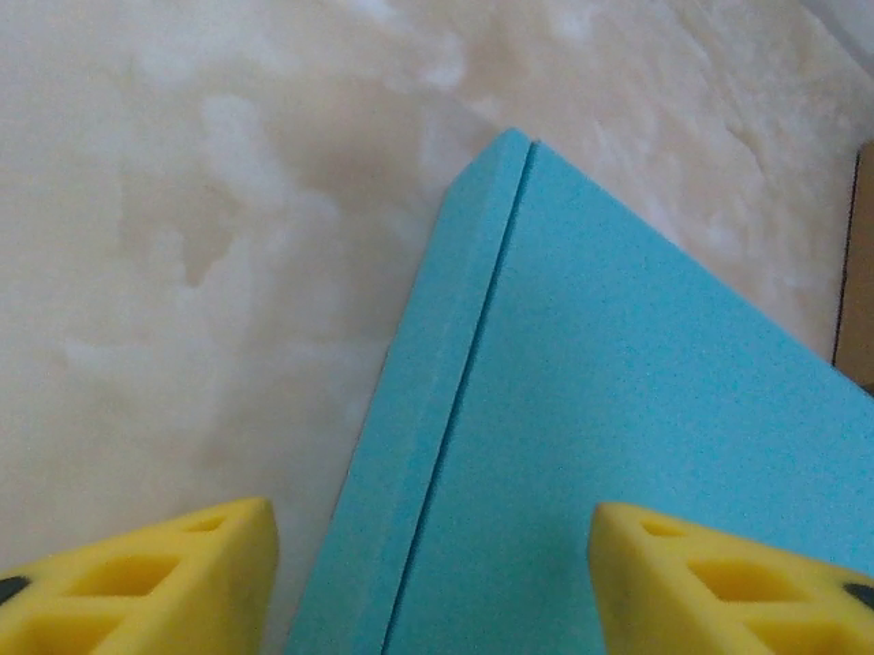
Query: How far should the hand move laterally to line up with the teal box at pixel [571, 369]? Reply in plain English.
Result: With respect to the gripper tips, the lateral displacement of the teal box at pixel [571, 369] is 2.6 centimeters right.
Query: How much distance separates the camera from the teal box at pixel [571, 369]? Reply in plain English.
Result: The teal box at pixel [571, 369] sits 10.3 centimeters from the camera.
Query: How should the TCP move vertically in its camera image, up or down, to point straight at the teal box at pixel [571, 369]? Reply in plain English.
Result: Per the wrist feed, pointing the jaws at the teal box at pixel [571, 369] needs a move up.
